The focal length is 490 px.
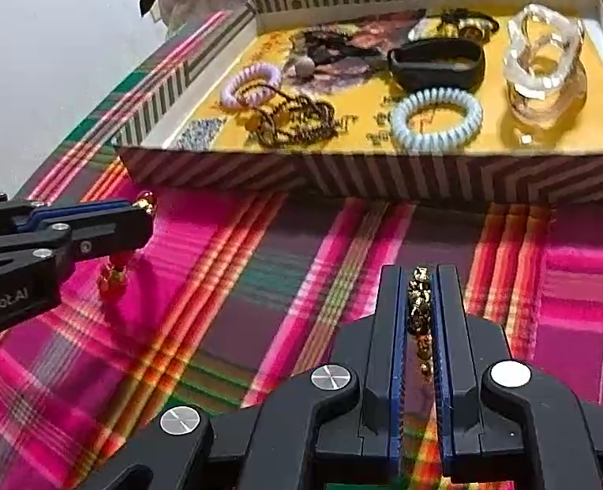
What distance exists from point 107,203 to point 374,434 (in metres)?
0.170

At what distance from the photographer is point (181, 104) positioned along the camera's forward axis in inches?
14.59

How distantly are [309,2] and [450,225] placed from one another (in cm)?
29.5

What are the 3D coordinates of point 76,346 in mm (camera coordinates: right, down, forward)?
(-130, 61, 253)

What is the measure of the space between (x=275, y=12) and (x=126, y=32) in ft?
4.156

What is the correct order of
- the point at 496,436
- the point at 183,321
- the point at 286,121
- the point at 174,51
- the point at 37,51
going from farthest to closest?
the point at 37,51 → the point at 174,51 → the point at 286,121 → the point at 183,321 → the point at 496,436

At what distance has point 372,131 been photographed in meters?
0.287

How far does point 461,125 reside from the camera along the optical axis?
0.255m

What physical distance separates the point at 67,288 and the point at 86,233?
4.87 inches

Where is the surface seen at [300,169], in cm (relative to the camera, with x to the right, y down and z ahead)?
(-0.1, -3.9, 25.4)

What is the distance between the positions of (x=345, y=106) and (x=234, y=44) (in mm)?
168

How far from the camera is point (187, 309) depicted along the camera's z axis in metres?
0.247

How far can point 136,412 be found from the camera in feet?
0.704

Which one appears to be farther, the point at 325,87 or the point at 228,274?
the point at 325,87

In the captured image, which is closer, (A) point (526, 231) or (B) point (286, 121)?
(A) point (526, 231)

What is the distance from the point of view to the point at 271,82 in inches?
13.78

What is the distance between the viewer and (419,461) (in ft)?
0.535

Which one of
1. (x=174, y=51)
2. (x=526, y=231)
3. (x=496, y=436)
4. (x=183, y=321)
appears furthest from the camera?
(x=174, y=51)

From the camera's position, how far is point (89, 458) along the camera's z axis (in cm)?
20.3

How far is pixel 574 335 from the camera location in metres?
0.170

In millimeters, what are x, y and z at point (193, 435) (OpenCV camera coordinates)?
(-18, 31, 73)

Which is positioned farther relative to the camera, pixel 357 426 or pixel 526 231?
pixel 526 231

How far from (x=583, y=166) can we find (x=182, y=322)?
20.6cm
